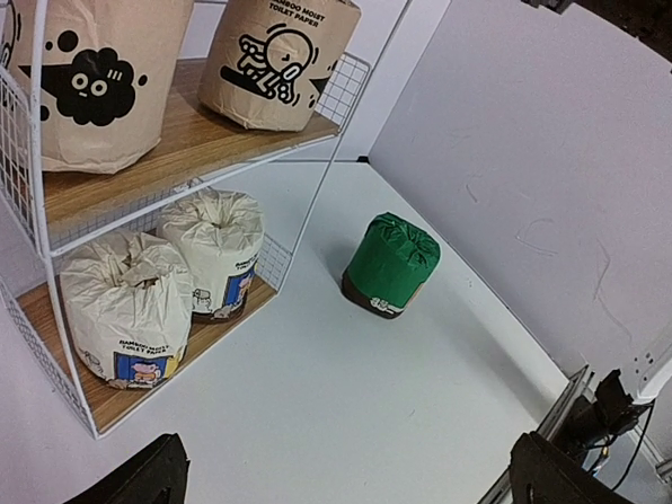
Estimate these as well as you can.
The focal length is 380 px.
Does the white roll at pixel (126,282) need to move down or up in the image so that it reaches the beige roll at pixel (276,50)?
up
From the camera's view, to reach the white roll at pixel (126,282), which way must the beige roll at pixel (276,50) travel horizontally?
left
